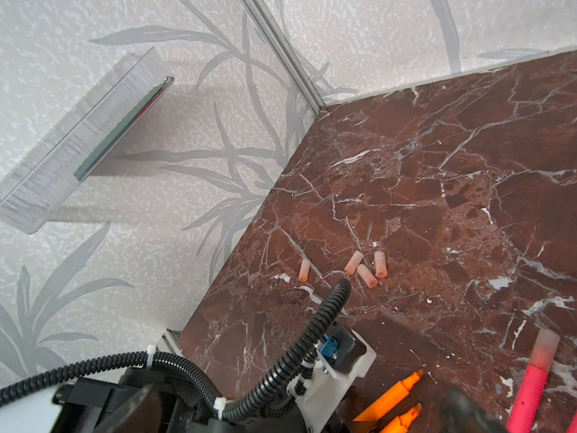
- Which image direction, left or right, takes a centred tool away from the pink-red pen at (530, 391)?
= left
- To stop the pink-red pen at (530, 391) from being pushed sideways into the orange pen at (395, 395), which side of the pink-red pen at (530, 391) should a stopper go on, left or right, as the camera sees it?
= left
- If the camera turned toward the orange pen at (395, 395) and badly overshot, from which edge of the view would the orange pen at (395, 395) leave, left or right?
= left
